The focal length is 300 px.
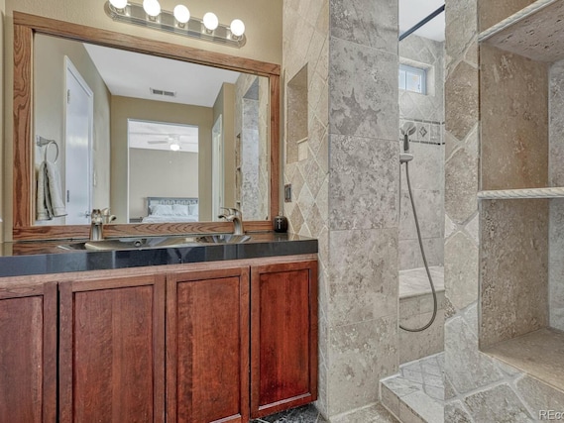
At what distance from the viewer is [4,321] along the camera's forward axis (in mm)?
1056

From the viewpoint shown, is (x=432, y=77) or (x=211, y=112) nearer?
(x=211, y=112)

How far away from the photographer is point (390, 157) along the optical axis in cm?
167

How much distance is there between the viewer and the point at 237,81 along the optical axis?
2.05 meters

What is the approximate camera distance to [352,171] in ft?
5.16

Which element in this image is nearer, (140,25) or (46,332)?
(46,332)

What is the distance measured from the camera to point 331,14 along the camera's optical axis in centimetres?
152

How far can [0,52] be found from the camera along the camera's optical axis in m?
1.49

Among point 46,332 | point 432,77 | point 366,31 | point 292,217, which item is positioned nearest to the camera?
point 46,332

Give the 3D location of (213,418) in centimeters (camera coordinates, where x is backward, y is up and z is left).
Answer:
(-139, -95, 31)

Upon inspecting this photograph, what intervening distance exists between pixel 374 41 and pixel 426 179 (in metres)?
1.64

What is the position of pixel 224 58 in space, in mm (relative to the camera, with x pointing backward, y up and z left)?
(-1974, 992, 374)

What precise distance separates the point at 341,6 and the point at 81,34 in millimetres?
1396

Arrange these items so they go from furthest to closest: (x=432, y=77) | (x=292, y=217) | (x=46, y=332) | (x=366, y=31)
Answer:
(x=432, y=77) > (x=292, y=217) > (x=366, y=31) > (x=46, y=332)

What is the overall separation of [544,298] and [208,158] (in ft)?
5.92

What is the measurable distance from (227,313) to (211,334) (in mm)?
111

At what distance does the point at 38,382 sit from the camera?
1.11 metres

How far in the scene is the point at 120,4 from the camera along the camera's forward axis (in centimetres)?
170

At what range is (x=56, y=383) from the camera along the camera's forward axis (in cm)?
113

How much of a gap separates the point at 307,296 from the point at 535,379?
99 cm

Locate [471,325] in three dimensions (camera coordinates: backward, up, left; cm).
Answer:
(-91, -34, -57)

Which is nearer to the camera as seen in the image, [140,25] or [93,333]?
[93,333]

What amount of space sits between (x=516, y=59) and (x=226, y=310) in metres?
1.42
